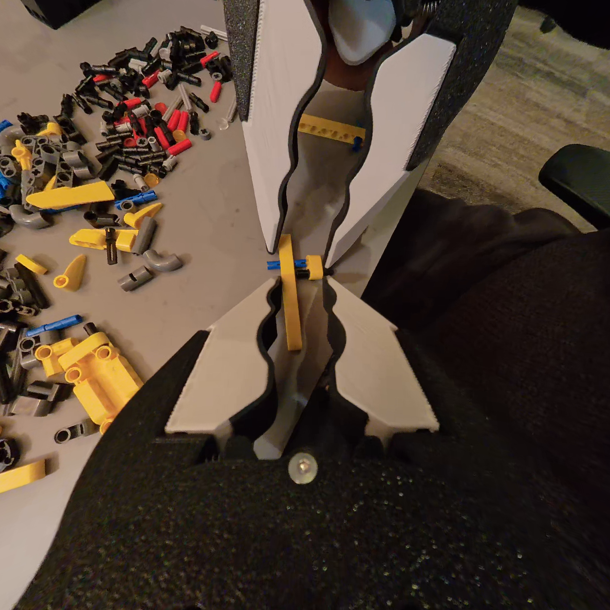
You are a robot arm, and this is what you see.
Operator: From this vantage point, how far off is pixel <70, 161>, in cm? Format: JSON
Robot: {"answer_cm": 15.2}
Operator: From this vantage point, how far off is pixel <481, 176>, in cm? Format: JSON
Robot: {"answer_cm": 109.9}
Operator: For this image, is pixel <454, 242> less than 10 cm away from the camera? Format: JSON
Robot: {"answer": false}
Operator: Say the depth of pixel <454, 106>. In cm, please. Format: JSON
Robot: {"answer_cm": 9.8}
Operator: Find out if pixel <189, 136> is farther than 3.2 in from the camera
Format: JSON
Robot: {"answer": true}
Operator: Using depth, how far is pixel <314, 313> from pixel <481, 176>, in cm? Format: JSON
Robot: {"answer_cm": 133.1}
